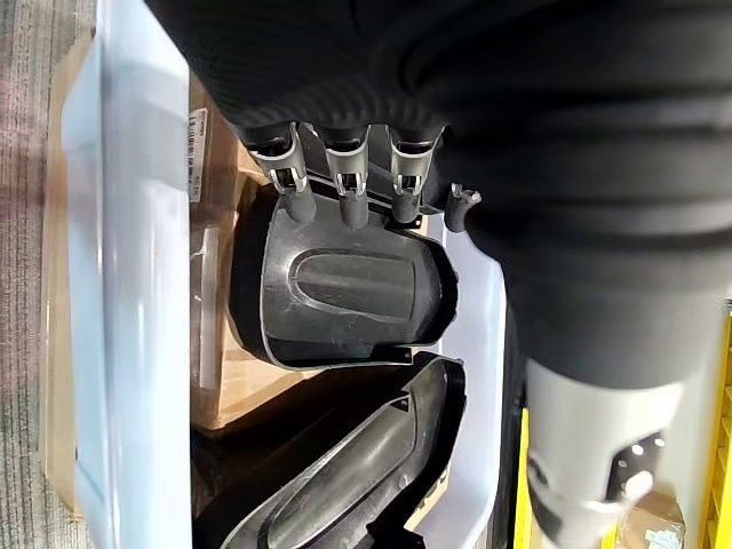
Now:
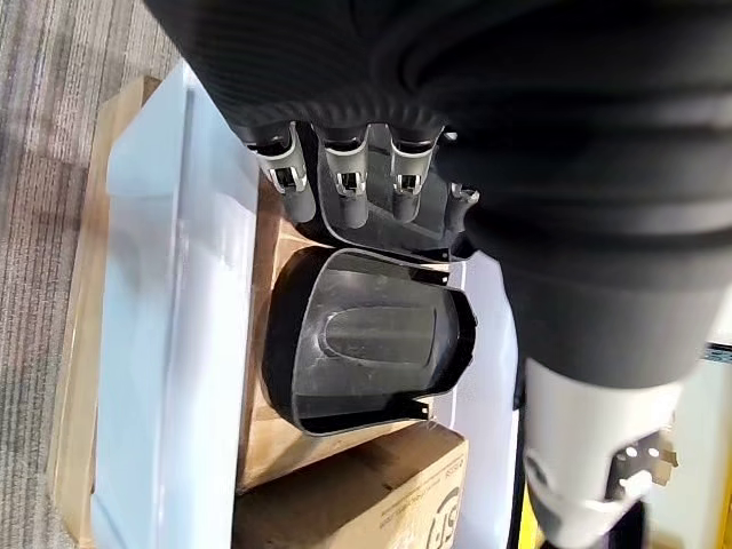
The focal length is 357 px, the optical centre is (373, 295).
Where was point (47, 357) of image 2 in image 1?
[26, 336]
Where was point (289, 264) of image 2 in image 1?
[250, 203]
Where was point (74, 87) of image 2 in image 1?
[23, 51]
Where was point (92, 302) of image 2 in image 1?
[61, 273]
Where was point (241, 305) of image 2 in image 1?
[175, 212]
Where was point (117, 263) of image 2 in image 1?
[76, 223]
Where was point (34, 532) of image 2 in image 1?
[33, 509]
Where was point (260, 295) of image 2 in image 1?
[222, 237]
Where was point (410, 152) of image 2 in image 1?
on the gripper
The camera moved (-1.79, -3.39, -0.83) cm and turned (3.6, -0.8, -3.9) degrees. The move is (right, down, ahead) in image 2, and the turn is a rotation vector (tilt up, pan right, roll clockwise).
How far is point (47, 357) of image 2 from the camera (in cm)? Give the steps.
In image 1: (26, 336)
Lens distortion: small
Corrected for the turn = (26, 336) rotated by (-3.6, 0.8, 3.9) degrees = (30, 335)
Shift in y = 335 − 357 = -22 px
Pixels from centre = 335 − 295 = 40 px
Depth = (focal length × move down − pixels from centre × move ahead) / shift = (357 × (-3.39) − 40 × (-0.83)) / (-22) = (-1210.23 − (-33.2)) / (-22) = -1177.03 / (-22) = 53.5 cm
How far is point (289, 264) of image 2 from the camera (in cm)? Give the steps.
In image 1: (250, 203)
Lens distortion: small
Corrected for the turn = (250, 203) rotated by (-3.6, 0.8, 3.9) degrees = (263, 219)
Shift in y = 219 − 264 = -45 px
Pixels from centre = 219 − 295 = -76 px
Depth = (focal length × move down − pixels from centre × move ahead) / shift = (357 × (-3.39) − (-76) × (-0.83)) / (-45) = (-1210.23 − 63.08) / (-45) = -1273.31 / (-45) = 28.3 cm
